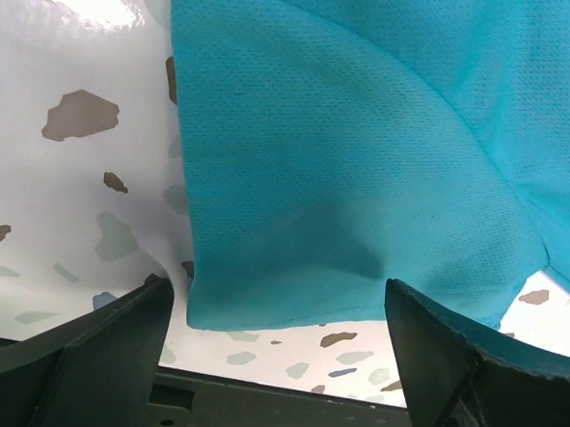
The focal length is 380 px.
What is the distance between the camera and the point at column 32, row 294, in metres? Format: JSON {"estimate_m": 0.142}
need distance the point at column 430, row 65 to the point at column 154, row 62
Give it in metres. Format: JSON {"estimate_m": 0.080}
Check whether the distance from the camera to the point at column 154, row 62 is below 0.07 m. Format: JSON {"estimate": false}
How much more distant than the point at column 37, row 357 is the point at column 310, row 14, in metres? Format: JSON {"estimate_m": 0.025}
